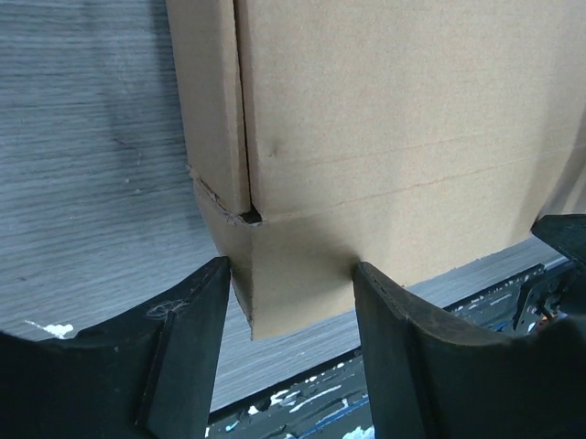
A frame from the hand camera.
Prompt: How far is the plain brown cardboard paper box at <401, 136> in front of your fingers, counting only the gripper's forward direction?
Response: 0.9 inches

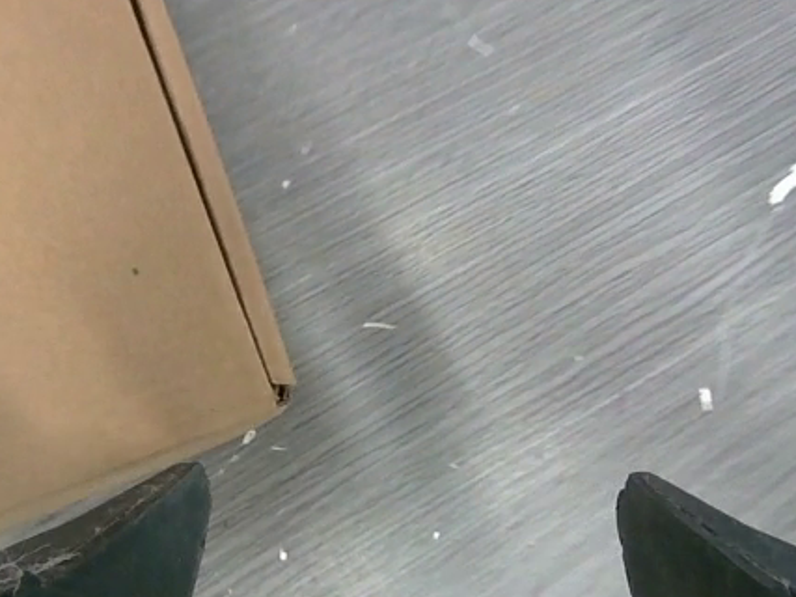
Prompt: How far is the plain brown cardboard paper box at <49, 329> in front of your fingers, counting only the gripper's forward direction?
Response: 0.8 inches

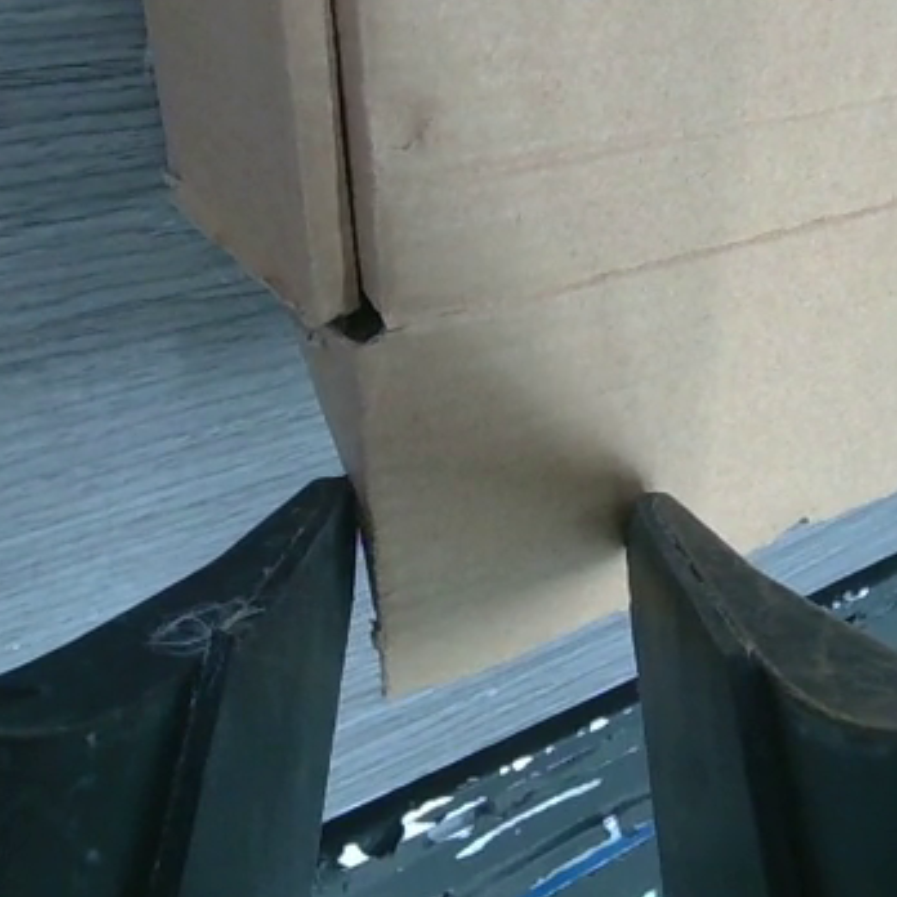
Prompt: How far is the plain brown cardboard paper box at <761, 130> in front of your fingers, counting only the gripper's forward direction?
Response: 0.9 inches

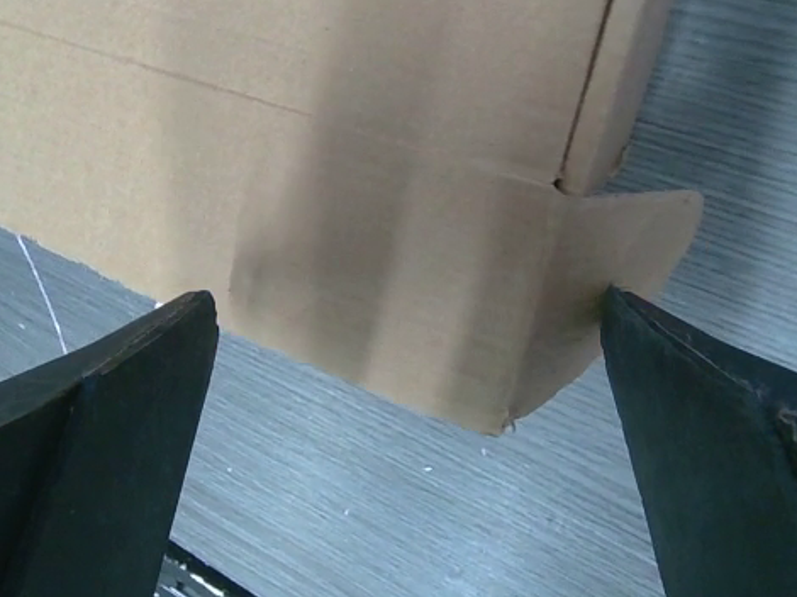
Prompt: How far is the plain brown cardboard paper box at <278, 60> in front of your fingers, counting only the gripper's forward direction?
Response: 1.2 inches

